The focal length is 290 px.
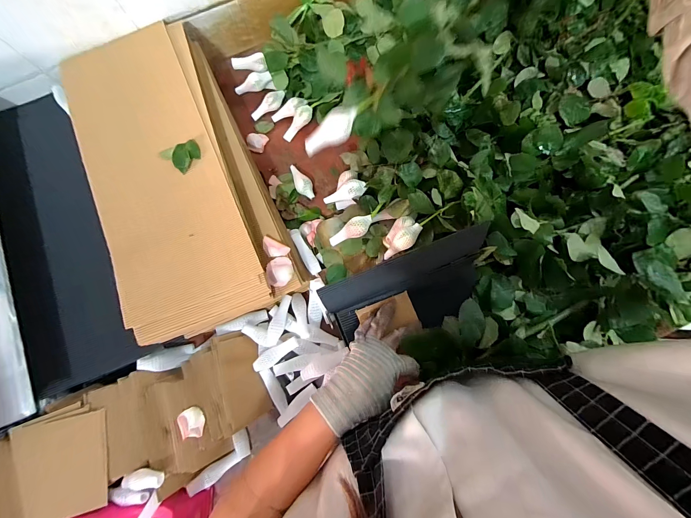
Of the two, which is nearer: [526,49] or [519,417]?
[519,417]

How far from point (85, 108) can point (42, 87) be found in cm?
22.9

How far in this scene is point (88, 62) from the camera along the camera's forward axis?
0.548 metres

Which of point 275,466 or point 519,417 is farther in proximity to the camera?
point 275,466

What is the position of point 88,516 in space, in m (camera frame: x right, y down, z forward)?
(-0.388, 0.389, 0.440)

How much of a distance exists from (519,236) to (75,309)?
2.470ft

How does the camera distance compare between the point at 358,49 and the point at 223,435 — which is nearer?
the point at 223,435

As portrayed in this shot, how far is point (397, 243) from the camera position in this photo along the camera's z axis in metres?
0.501

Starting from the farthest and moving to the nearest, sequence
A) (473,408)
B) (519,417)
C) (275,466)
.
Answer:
(275,466) > (473,408) > (519,417)

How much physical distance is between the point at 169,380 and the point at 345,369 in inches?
13.14

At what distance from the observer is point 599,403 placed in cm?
20.8

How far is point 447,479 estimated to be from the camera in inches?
8.81

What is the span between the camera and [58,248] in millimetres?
535

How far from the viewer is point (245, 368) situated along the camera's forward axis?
517 mm

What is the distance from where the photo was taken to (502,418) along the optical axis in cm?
23.6

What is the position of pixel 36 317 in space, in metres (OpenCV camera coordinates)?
(-0.499, 0.095, 0.470)

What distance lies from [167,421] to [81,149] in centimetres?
47.8

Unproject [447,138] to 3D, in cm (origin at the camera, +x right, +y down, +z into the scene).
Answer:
(19.0, -22.6, 54.6)

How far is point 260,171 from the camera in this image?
602 millimetres

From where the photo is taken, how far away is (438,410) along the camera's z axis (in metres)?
0.272

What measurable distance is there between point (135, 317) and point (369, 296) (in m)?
0.355

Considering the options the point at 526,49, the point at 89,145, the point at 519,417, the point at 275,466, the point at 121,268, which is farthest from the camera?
the point at 526,49

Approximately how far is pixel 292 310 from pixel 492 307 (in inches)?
13.02
